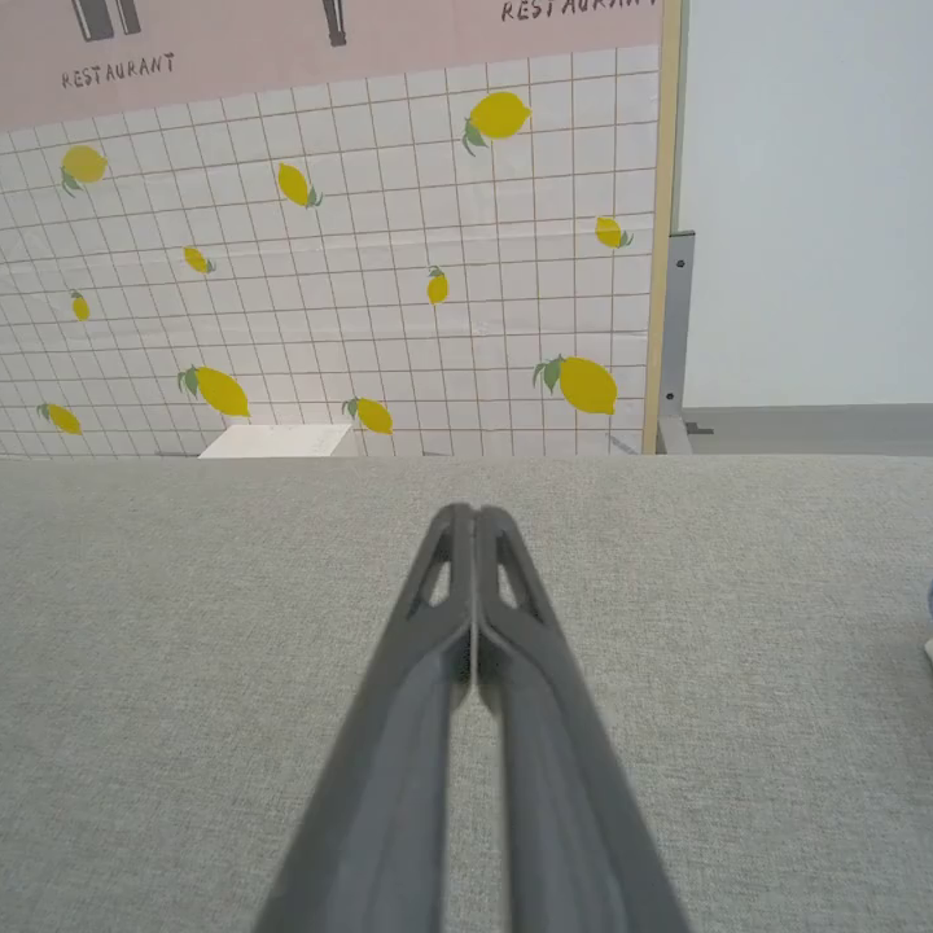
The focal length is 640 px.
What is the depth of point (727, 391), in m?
1.066
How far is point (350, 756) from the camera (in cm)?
6.3
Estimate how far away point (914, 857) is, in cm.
19.8
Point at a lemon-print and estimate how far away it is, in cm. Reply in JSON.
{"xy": [573, 373], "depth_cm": 92.8}
